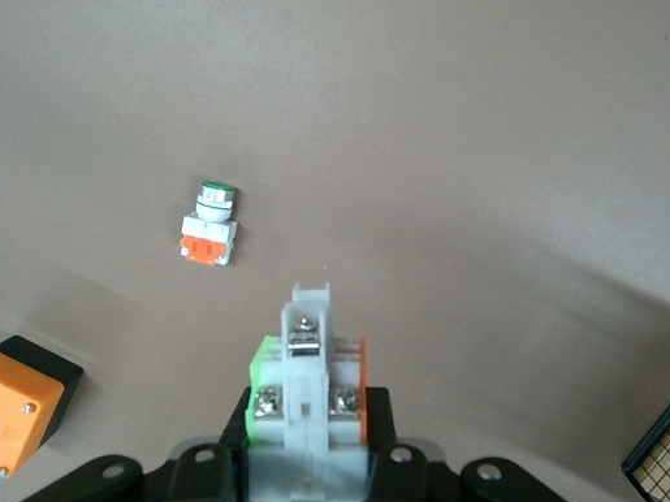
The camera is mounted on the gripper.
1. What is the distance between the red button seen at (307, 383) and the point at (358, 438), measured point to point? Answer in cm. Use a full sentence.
The actual distance between the red button seen at (307, 383) and the point at (358, 438) is close to 2.0 centimeters.
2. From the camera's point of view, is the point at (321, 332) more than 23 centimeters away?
Nope
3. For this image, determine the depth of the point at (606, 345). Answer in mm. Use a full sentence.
The point at (606, 345) lies at roughly 428 millimeters from the camera.
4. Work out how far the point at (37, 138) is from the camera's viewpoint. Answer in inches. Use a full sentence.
The camera sees the point at (37, 138) at a depth of 16.3 inches.
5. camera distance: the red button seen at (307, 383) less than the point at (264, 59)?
Yep
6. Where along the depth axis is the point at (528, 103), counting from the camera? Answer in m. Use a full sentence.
The camera sees the point at (528, 103) at a depth of 0.388 meters.
